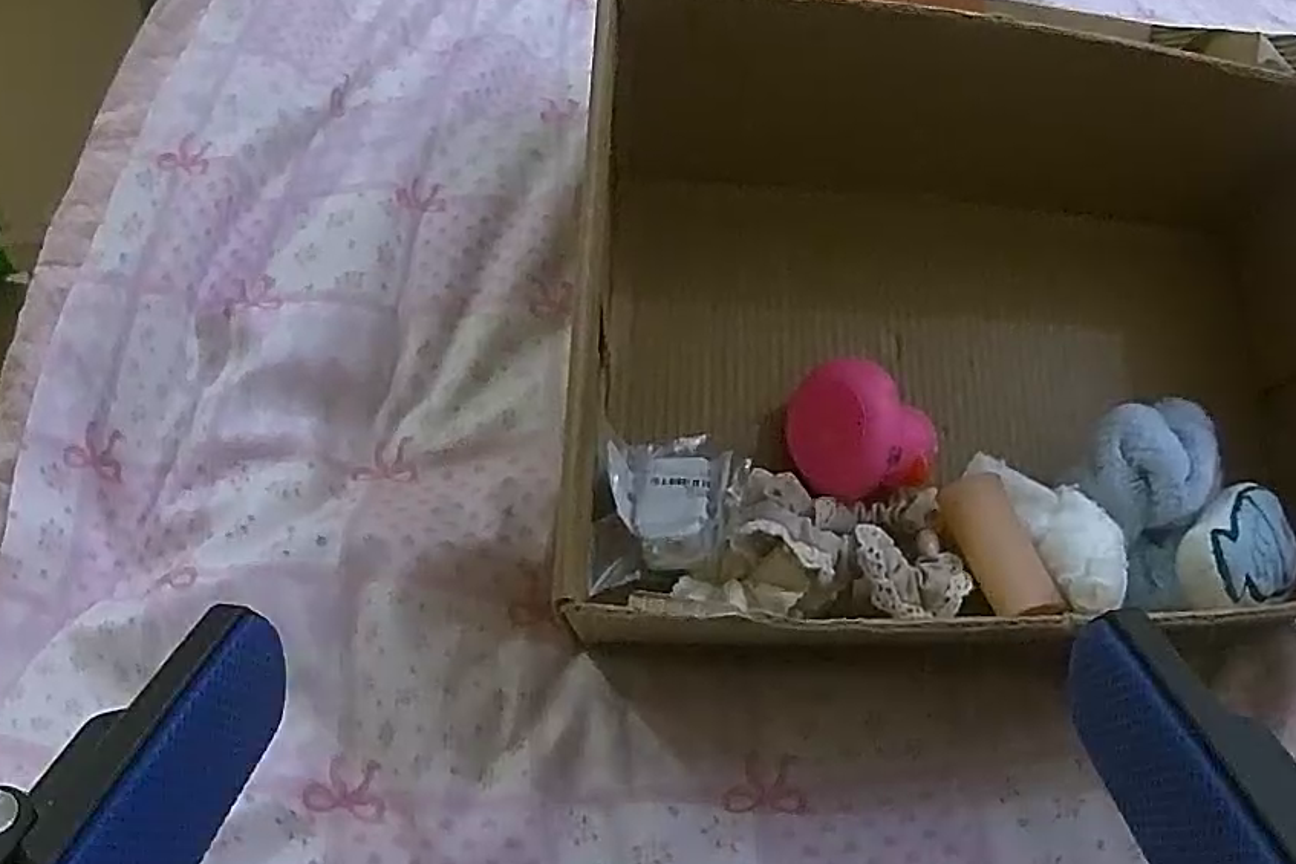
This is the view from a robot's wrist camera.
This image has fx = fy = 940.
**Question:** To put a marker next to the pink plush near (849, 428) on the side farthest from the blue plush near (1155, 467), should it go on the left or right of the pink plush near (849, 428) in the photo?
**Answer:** Left.

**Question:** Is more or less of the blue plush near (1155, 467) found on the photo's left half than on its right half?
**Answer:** Less.

